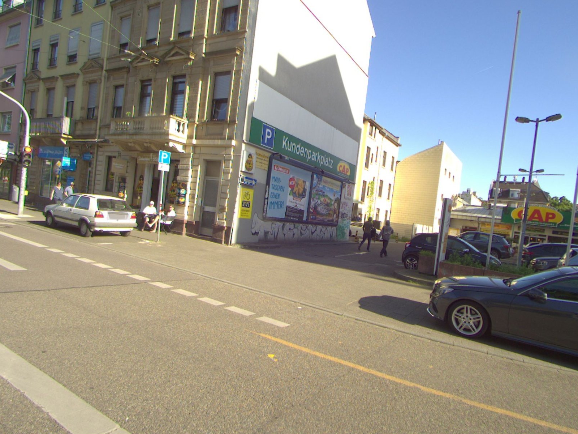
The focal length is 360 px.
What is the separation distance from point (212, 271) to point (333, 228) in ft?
44.9

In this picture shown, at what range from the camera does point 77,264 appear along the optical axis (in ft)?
26.8

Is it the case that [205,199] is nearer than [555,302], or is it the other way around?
[555,302]

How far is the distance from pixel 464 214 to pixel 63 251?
5006 cm

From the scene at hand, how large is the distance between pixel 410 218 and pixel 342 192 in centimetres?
2581

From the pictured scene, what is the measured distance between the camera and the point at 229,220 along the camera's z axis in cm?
1477

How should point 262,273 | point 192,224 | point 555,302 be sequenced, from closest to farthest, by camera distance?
point 555,302 → point 262,273 → point 192,224

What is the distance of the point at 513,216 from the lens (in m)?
44.6

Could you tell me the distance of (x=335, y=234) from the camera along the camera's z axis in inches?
886

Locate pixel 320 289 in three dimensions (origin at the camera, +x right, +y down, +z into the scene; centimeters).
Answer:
(78, 169, 855)

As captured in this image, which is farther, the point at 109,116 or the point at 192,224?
the point at 109,116

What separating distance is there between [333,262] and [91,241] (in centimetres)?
848

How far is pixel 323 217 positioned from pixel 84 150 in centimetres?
1415

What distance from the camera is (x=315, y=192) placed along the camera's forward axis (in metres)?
19.7

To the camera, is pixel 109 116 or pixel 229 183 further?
pixel 109 116

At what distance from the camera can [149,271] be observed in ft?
27.8

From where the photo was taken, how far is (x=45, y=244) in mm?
10399

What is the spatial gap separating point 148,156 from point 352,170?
497 inches

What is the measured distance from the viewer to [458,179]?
53472 mm

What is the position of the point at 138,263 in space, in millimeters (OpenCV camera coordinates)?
(-3897, 1154, 9435)

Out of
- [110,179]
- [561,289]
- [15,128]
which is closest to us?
[561,289]

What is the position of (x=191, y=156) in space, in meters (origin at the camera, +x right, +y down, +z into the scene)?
(-4.27, -2.53, 15.96)

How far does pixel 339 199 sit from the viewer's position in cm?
2236
